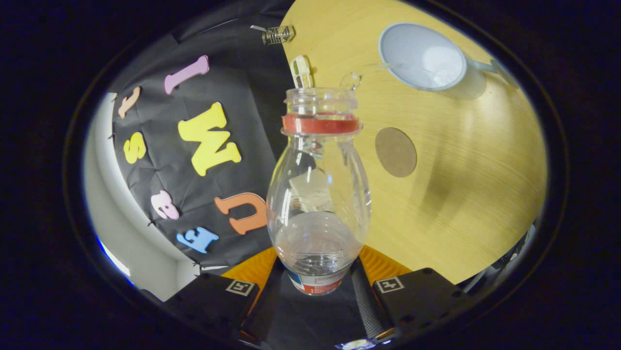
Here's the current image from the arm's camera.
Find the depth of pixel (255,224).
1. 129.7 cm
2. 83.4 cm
2
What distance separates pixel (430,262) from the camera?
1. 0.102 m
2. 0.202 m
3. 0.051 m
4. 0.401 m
2
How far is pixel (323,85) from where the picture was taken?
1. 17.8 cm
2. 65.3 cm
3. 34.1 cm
3
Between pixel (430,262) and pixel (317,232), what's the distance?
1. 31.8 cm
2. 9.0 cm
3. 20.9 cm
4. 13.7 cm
1
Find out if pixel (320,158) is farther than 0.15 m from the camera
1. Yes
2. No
2
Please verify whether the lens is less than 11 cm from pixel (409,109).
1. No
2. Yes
1
